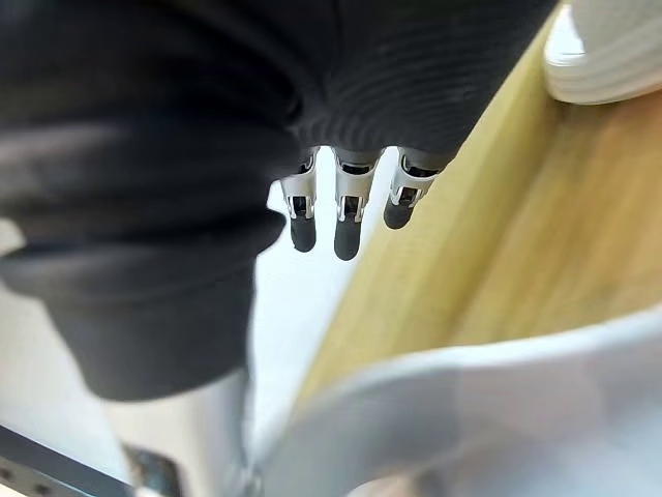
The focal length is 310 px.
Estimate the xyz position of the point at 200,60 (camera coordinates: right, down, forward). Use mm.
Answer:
(-14, -23, 36)

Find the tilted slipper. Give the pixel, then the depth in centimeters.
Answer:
(464, 414), 14.2 centimeters

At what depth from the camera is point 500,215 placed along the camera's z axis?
17.3 cm

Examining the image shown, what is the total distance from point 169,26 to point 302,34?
0.016 meters

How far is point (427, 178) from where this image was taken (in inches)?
4.59

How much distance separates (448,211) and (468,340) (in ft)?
0.236

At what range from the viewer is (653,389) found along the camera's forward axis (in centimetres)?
11.2

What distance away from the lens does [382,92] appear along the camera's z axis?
59mm

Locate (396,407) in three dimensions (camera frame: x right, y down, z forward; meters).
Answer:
(0.035, 0.070, 0.148)

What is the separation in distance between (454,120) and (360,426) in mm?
139

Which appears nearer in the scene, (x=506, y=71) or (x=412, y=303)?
(x=506, y=71)

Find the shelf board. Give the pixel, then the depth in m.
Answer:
[497,237], 0.173 m

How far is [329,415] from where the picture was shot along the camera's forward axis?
157 millimetres

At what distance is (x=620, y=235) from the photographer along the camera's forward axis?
5.38 inches

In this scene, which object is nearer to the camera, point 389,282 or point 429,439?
point 429,439

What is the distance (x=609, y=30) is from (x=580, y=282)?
0.113m

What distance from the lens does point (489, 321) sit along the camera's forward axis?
0.168 m

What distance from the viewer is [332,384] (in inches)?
6.88

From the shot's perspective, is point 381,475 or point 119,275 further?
point 381,475
